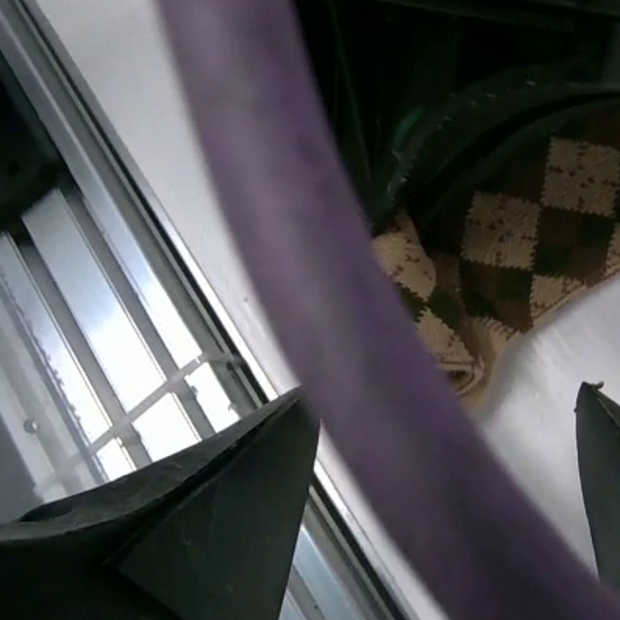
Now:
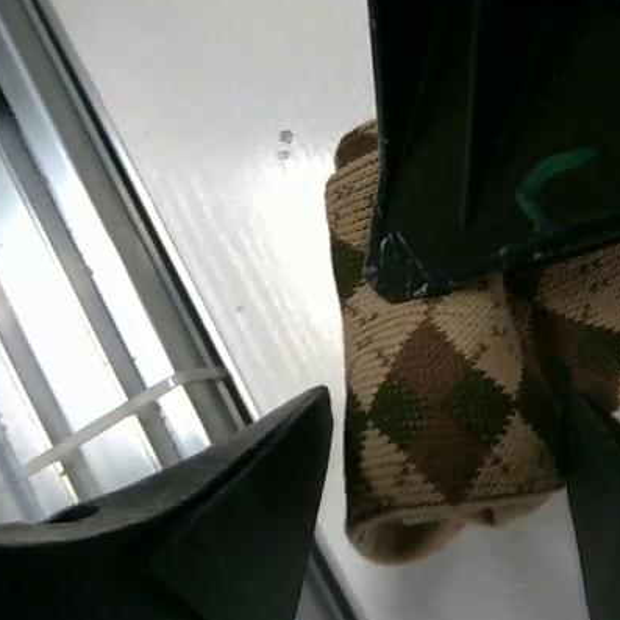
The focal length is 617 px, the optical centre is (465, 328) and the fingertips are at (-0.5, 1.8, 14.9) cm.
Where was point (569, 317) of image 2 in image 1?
[487, 264]
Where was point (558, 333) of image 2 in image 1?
[480, 277]
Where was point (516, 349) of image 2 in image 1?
[430, 273]
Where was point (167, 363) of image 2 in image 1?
[195, 344]
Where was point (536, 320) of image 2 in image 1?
[463, 269]
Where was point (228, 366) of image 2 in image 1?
[243, 352]
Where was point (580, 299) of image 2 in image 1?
[492, 248]
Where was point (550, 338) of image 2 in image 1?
[474, 281]
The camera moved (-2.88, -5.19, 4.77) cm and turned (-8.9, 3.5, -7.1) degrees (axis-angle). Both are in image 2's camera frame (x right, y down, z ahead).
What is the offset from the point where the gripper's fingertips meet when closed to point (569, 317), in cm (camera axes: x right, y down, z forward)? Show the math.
In image 1: (487, 264)
Lens distortion: small
Corrected for the turn = (487, 264) rotated by (8.9, -3.5, 7.1) degrees = (463, 166)
Parallax in y = 166 - 317 = -151 px
Pixels from centre = 166 - 328 = -162 px
Depth = (focal length · move down - pixels from centre · move ahead) / parallax = (617 · (-5.19) - (-162) · 4.77) / (-151) = (-3202.23 - (-772.74)) / (-151) = -2429.49 / (-151) = 16.1 cm
Right of the camera = (x - centre x) · depth / focal length = (569 - 465) · 16.1 / 617 = 2.7 cm
Down from the camera = (y - centre y) · depth / focal length = (317 - 328) · 16.1 / 617 = -0.3 cm
From the fingertips = (right, down, depth) - fingertips = (2.7, -0.3, 16.1) - (-0.5, 1.8, 14.9) = (3.2, -2.1, 1.2) cm
If I closed now, would that point be between the fingertips? no
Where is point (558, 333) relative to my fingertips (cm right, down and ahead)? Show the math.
In image 1: (480, 277)
Lens distortion: small
Corrected for the turn = (480, 277) rotated by (8.9, -3.5, 7.1) degrees = (455, 179)
Parallax in y = 179 - 333 = -154 px
Pixels from centre = 179 - 328 = -149 px
Depth = (focal length · move down - pixels from centre · move ahead) / parallax = (617 · (-5.19) - (-149) · 4.77) / (-154) = (-3202.23 - (-710.73)) / (-154) = -2491.5 / (-154) = 16.2 cm
Right of the camera = (x - centre x) · depth / focal length = (558 - 465) · 16.2 / 617 = 2.4 cm
Down from the camera = (y - centre y) · depth / focal length = (333 - 328) · 16.2 / 617 = 0.1 cm
From the fingertips = (right, down, depth) - fingertips = (2.4, 0.1, 16.2) - (-0.5, 1.8, 14.9) = (2.9, -1.7, 1.3) cm
If I closed now, would that point be between the fingertips? no
